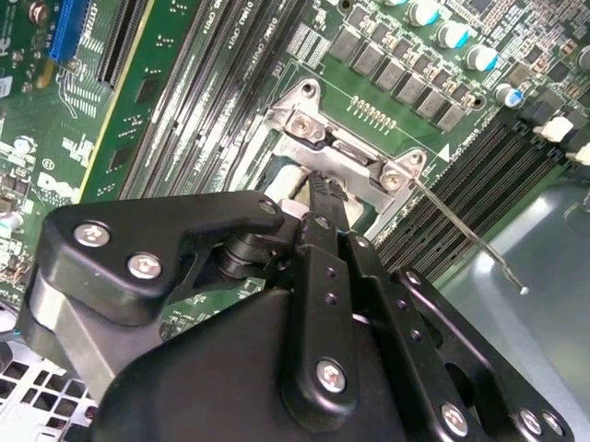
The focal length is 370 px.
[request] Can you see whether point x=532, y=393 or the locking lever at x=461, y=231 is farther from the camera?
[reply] The locking lever at x=461, y=231
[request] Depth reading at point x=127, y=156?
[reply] 0.147 metres
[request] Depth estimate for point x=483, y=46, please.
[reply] 0.133 metres
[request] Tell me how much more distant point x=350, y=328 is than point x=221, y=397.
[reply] 0.020 metres
